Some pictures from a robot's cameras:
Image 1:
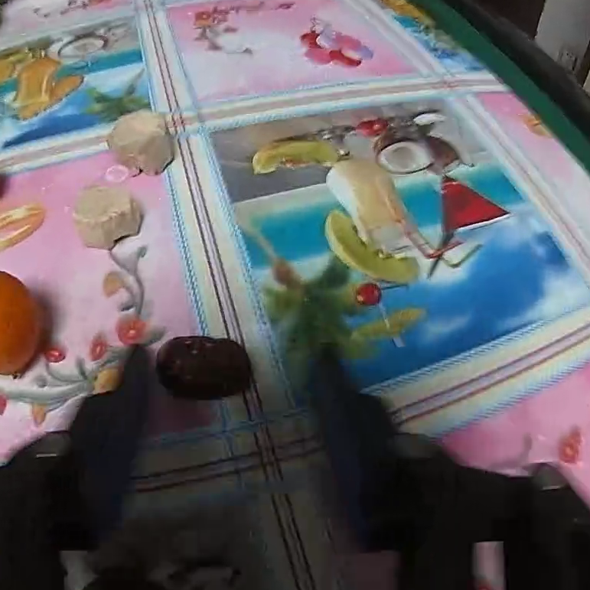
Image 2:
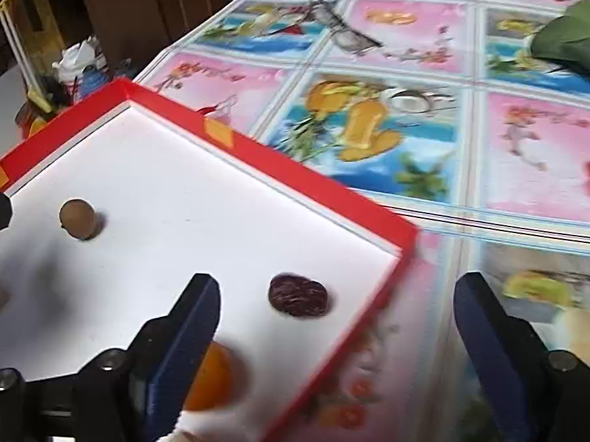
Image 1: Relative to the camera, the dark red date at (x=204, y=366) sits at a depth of 11.9 centimetres.
